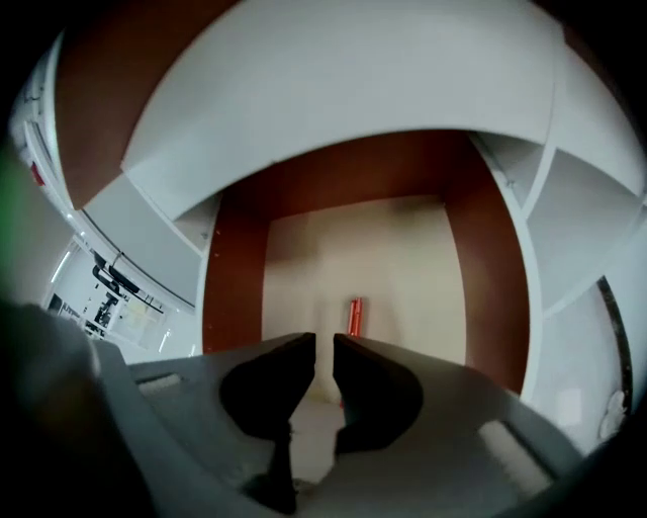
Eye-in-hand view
1. How much distance separates the camera from the spot at pixel (324, 268)? Tell me briefly.
Close to 0.205 metres.
2. The drawer floor located at (404, 264) is how far from the camera? Tell me briefly.
0.178 metres, roughly.
3. Checking: how far is the spot at pixel (369, 244) from my camera right now? Tell me briefly.
Maybe 0.196 metres.
